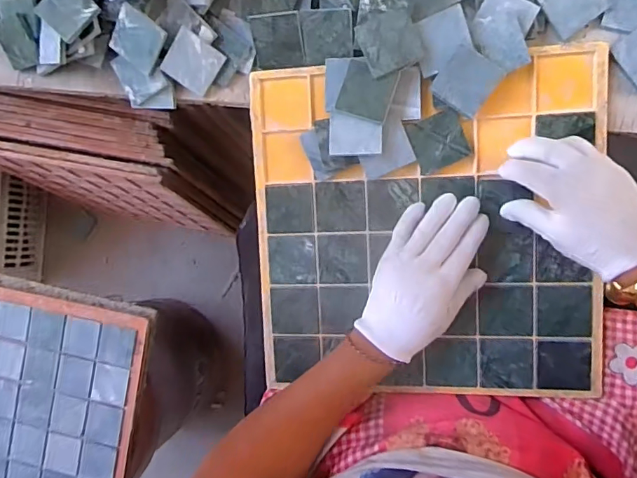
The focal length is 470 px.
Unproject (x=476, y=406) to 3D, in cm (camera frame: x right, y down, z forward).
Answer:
(15.1, 15.9, 44.4)

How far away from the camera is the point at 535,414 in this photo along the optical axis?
0.44 meters

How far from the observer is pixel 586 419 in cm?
43.2

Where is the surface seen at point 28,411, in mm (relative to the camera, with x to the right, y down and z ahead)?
(-380, 226, 643)

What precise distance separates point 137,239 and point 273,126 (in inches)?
26.53

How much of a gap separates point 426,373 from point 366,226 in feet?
0.52

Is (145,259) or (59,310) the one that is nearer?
(59,310)

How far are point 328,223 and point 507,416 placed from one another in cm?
25.2

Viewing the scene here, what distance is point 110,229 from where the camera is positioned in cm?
108.7

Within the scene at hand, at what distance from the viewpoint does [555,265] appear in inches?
16.97

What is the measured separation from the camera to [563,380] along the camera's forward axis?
440 millimetres

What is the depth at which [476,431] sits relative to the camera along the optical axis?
41.5 cm

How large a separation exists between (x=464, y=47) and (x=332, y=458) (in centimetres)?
39.1

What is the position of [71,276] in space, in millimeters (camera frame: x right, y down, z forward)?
(-523, 80, 1038)

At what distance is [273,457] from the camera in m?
0.40

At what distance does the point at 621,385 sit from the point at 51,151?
79.4 cm

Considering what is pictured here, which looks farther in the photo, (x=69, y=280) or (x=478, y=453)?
(x=69, y=280)

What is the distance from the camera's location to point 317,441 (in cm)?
42.1

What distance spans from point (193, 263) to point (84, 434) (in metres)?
0.45

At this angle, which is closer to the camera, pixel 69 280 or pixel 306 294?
pixel 306 294

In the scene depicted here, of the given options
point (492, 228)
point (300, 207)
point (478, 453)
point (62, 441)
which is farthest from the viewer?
point (62, 441)

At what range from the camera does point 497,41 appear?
413 mm

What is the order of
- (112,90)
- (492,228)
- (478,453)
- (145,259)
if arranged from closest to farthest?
1. (478,453)
2. (492,228)
3. (112,90)
4. (145,259)
